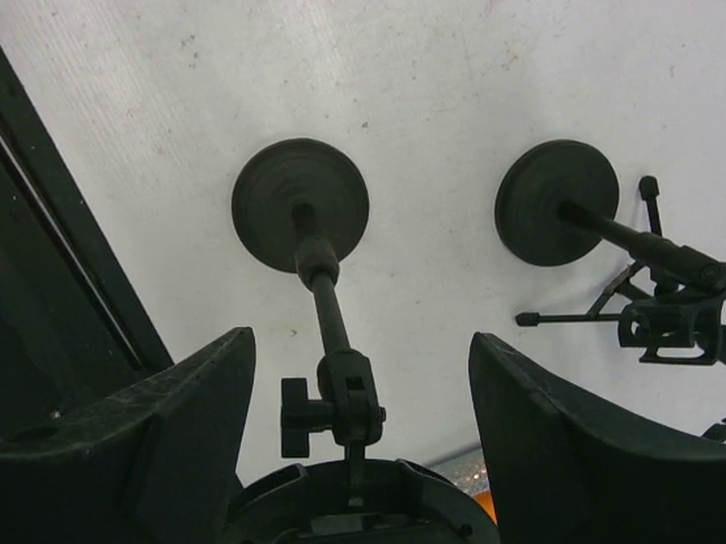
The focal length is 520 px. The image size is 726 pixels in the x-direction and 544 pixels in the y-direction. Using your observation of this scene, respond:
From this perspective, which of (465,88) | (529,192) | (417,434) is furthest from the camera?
(417,434)

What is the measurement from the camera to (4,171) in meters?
0.376

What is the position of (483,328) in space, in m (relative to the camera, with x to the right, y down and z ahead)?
(0.117, 0.055, 0.501)

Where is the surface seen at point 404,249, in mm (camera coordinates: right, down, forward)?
(37, -20, 455)

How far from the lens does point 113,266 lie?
419mm

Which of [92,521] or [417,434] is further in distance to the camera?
[417,434]

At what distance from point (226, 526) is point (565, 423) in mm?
119

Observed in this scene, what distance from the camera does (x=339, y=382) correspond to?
0.185 metres

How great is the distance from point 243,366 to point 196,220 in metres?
0.304

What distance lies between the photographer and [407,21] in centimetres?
38.6

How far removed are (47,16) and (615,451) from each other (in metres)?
0.420

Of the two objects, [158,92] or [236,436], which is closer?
[236,436]

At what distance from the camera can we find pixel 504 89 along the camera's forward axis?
0.418m

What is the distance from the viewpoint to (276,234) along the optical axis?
1.354 feet

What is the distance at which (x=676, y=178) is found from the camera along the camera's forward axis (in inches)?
18.82

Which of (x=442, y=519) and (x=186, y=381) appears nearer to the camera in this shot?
(x=186, y=381)

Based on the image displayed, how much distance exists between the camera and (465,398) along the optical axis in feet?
1.732

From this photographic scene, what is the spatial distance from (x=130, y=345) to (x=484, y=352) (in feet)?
1.311

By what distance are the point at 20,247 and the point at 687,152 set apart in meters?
0.577

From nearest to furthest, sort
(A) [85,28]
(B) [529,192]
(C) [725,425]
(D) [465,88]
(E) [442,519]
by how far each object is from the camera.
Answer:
(E) [442,519], (C) [725,425], (A) [85,28], (D) [465,88], (B) [529,192]

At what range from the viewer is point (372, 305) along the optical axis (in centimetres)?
46.9

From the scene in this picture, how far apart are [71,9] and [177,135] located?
0.335 ft

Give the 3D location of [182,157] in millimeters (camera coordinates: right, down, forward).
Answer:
(-137, -87, 393)
